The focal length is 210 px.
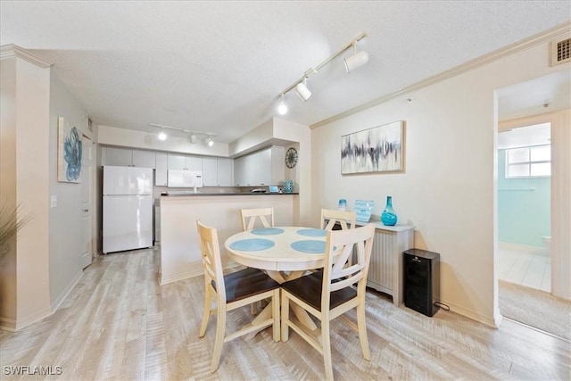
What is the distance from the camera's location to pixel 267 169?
4008mm

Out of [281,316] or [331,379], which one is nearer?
[331,379]

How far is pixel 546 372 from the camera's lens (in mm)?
1287

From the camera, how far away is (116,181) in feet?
12.2

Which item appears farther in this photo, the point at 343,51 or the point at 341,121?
the point at 341,121

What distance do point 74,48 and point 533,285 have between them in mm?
5196

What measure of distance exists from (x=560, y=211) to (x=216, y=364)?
3492 mm

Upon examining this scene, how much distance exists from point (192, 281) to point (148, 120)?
266cm

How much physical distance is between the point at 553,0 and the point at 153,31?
2551 mm

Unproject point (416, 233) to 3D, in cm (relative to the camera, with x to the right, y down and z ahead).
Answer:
(141, 46, 225)

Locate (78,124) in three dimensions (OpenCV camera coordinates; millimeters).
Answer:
(-2665, -848, 2666)

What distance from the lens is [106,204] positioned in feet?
11.9

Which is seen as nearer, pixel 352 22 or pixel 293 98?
pixel 352 22

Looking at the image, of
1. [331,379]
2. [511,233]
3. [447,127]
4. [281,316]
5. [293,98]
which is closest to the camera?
[331,379]

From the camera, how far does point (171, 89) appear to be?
7.84 ft

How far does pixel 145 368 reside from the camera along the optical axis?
1324mm

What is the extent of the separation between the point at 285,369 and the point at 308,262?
0.68m

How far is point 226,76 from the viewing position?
82.7 inches

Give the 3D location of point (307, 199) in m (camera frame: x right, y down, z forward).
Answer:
(0.39, 0.16, 3.66)

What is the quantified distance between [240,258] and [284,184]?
239 cm

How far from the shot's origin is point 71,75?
2094 millimetres

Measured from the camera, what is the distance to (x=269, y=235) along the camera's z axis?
204 centimetres

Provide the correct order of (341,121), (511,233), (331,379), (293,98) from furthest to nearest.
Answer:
(511,233) → (341,121) → (293,98) → (331,379)
